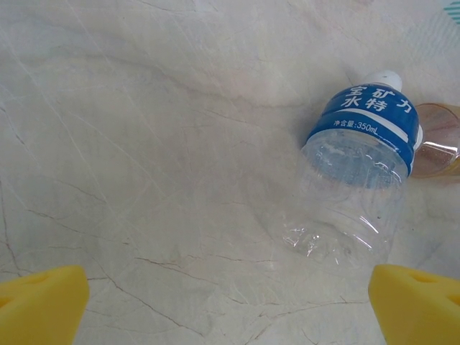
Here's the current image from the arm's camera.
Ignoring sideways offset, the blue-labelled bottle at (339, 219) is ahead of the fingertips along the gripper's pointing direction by 2.0in.
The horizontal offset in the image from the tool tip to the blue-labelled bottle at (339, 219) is 2.3in to the right.
